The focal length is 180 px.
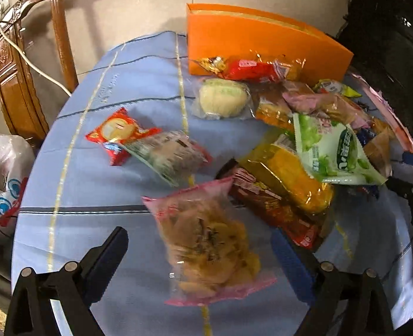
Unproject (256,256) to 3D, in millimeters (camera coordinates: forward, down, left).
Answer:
(126, 67, -39)

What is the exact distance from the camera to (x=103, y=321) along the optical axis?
0.10 meters

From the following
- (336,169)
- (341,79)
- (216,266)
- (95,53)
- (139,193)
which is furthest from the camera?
(95,53)

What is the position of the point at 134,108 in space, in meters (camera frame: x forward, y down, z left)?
(0.236, -0.086, 0.101)

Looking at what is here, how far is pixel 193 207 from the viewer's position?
12.8 cm

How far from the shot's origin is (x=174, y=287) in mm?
124

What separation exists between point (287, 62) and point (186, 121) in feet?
0.63

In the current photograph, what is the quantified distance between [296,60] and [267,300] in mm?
330

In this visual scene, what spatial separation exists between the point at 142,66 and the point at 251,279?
37.8cm

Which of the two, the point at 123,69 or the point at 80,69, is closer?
the point at 123,69

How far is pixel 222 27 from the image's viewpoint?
21.1cm

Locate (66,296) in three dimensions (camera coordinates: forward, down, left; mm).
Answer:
(38, 45, 50)

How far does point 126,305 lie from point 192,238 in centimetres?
8.8

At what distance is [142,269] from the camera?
0.426 feet

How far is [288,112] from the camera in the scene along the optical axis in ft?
0.61

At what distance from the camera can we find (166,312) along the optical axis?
0.363ft

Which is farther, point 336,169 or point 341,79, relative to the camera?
point 341,79

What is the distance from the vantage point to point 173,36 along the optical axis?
39.4 centimetres

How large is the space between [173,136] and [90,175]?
10.5cm

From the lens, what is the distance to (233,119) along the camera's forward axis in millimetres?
228

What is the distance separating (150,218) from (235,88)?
173mm

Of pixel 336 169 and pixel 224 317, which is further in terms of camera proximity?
pixel 336 169

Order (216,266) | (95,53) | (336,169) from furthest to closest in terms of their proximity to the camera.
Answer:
1. (95,53)
2. (336,169)
3. (216,266)
